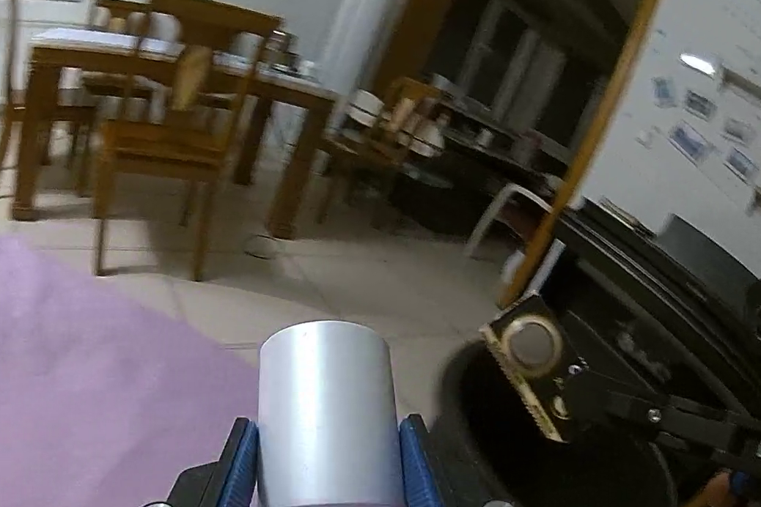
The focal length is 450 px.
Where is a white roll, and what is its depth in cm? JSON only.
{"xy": [329, 465], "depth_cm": 9.9}
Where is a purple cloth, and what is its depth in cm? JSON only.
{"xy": [72, 399], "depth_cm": 21.5}
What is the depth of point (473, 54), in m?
3.98
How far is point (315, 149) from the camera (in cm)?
210.6
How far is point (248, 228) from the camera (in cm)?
229.5
